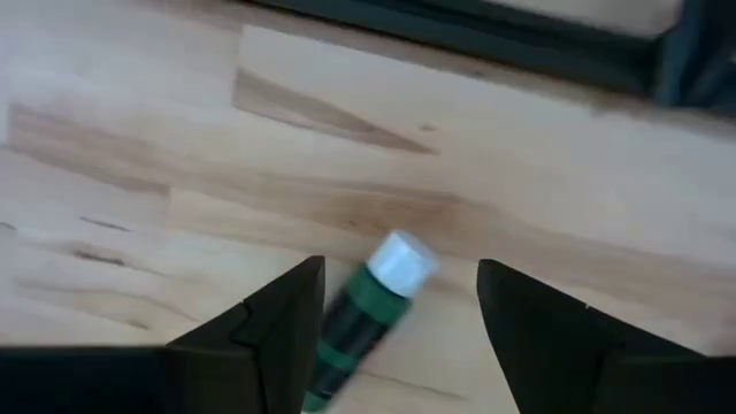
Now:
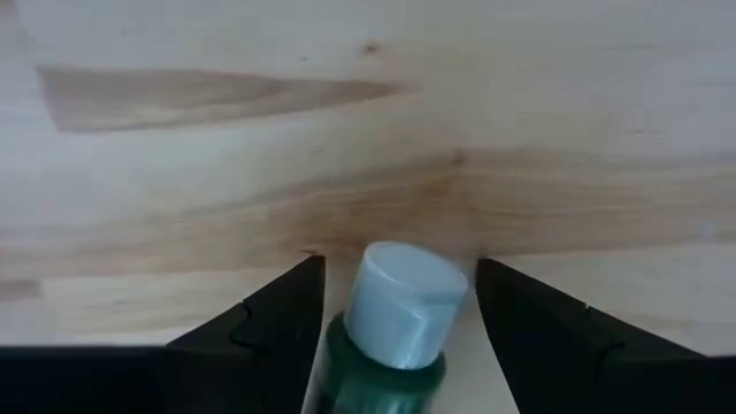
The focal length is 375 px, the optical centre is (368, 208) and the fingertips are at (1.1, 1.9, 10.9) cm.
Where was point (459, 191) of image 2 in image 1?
[446, 215]
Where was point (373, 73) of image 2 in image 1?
[425, 140]
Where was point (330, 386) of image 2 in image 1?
[353, 289]
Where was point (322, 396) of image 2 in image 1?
[343, 296]
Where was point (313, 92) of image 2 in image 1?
[388, 138]
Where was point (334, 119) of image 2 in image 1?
[393, 156]
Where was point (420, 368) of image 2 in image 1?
[406, 296]
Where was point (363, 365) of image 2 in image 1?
[377, 287]
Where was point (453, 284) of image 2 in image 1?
[434, 259]
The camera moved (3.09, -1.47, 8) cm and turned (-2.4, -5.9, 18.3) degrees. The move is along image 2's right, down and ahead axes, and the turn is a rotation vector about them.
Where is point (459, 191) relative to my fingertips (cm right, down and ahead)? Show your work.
In image 1: (446, 215)
Lens distortion: small
Corrected for the turn = (446, 215) rotated by (2.4, 5.9, -18.3) degrees = (482, 168)
Shift in x = 482 − 459 = 23 px
Pixels from centre = 482 − 368 = 114 px
Depth = (focal length × move right − pixels from centre × move ahead) / shift = (375 × 3.09 − 114 × 8) / 23 = (1158.75 − 912) / 23 = 246.75 / 23 = 10.7 cm
Right of the camera = (x − centre x) × depth / focal length = (459 − 368) × 10.7 / 375 = 2.6 cm
Down from the camera = (y − centre y) × depth / focal length = (191 − 208) × 10.7 / 375 = -0.5 cm
Offset = (right, down, depth) − fingertips = (2.6, -0.5, 10.7) − (1.1, 1.9, 10.9) = (1.5, -2.4, -0.2) cm
Is that point where the fingertips would close? no
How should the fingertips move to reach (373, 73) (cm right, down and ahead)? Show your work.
In image 1: (425, 140)
Lens distortion: small
Corrected for the turn = (425, 140) rotated by (2.4, 5.9, -18.3) degrees = (438, 101)
Shift in x = 438 − 373 = 65 px
Pixels from centre = 438 − 368 = 70 px
Depth = (focal length × move right − pixels from centre × move ahead) / shift = (375 × 3.09 − 70 × 8) / 65 = (1158.75 − 560) / 65 = 598.75 / 65 = 9.2 cm
Right of the camera = (x − centre x) × depth / focal length = (373 − 368) × 9.2 / 375 = 0.1 cm
Down from the camera = (y − centre y) × depth / focal length = (73 − 208) × 9.2 / 375 = -3.3 cm
Offset = (right, down, depth) − fingertips = (0.1, -3.3, 9.2) − (1.1, 1.9, 10.9) = (-1.0, -5.2, -1.7) cm
Is that point where the fingertips would close? no
